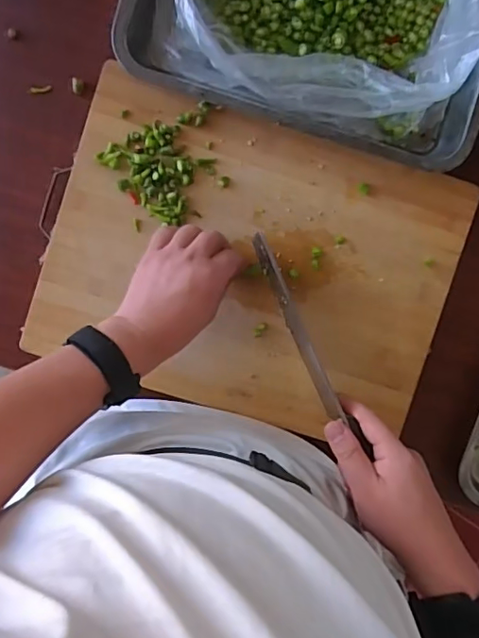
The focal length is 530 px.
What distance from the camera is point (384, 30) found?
529mm

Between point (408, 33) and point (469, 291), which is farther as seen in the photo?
point (469, 291)

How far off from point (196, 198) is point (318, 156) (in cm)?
13.0

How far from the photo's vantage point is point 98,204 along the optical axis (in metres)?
0.521

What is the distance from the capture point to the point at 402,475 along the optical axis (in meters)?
0.426

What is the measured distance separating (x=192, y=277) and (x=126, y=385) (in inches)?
4.11

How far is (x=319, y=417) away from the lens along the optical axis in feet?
1.767

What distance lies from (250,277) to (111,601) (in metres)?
0.352

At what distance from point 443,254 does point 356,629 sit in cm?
38.3

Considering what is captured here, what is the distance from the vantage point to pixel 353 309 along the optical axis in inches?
21.41

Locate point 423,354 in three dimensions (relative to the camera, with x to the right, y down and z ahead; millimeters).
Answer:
(191, 37, 552)

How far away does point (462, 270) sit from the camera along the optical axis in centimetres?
59.9

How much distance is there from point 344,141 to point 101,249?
260mm

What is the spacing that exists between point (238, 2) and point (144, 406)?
41.3cm

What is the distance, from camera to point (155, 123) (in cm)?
51.9

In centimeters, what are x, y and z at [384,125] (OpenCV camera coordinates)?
(14.7, -19.7, 53.8)

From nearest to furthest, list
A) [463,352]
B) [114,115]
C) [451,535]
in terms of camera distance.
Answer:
[451,535], [114,115], [463,352]

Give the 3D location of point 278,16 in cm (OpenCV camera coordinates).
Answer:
(3.8, -30.0, 52.3)

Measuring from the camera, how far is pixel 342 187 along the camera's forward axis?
53.1 cm

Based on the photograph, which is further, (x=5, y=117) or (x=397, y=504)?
(x=5, y=117)

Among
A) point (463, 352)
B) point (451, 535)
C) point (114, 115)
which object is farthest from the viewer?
point (463, 352)

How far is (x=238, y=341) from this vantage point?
547mm
